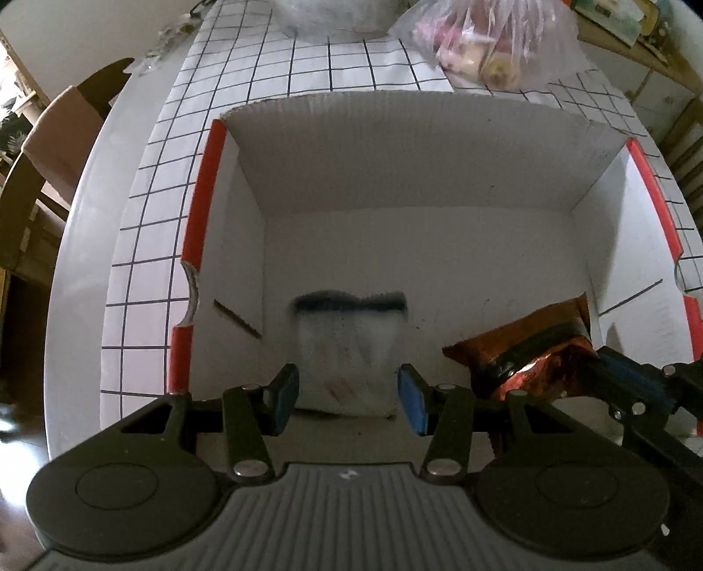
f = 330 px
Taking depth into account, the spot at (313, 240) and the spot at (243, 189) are 2.7 inches apart.
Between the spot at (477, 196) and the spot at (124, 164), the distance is 14.5 inches.
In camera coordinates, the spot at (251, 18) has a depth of 14.9 inches.
